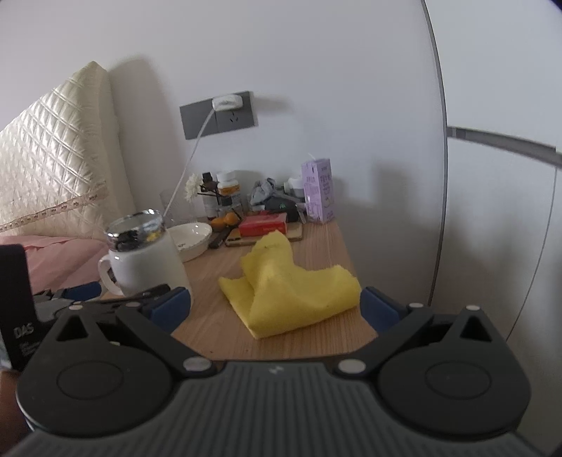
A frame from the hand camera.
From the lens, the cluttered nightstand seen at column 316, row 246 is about 42 centimeters away.
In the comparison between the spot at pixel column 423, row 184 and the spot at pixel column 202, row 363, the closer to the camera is the spot at pixel column 202, row 363.
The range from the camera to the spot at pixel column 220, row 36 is 47 centimeters.
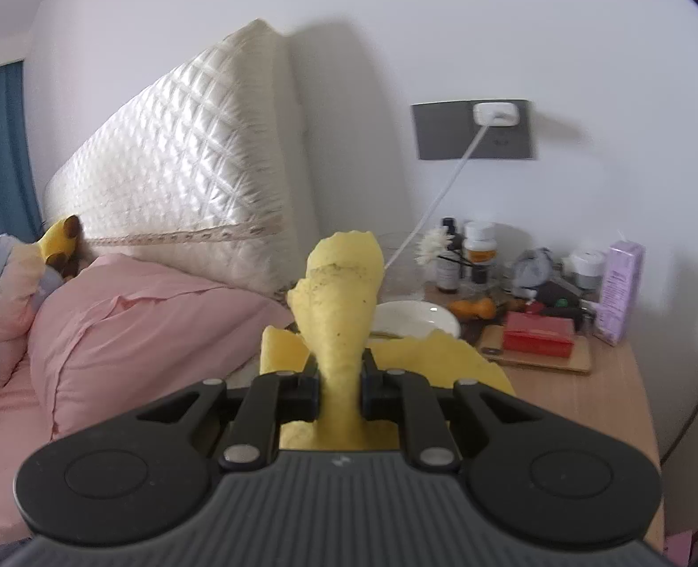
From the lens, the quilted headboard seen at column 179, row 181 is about 51 centimeters away.
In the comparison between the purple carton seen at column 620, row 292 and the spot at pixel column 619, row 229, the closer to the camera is the purple carton seen at column 620, row 292.
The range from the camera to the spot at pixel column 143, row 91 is 51 centimeters.
